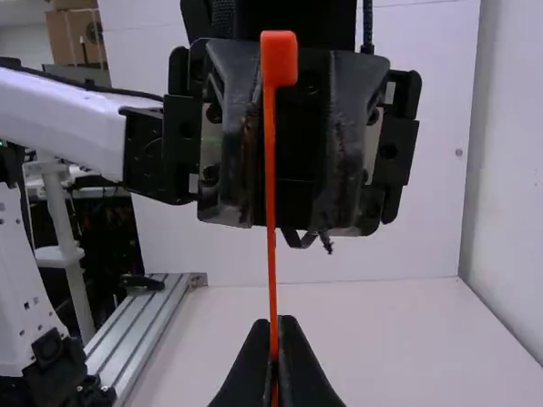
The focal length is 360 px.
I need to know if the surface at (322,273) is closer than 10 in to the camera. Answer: No.
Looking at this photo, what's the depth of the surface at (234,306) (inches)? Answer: 31.6 in.
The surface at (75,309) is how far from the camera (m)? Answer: 1.168 m.
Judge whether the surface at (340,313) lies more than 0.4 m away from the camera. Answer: Yes.
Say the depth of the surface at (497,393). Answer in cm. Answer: 52.7 cm.
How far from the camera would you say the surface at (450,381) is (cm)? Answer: 55.5 cm.
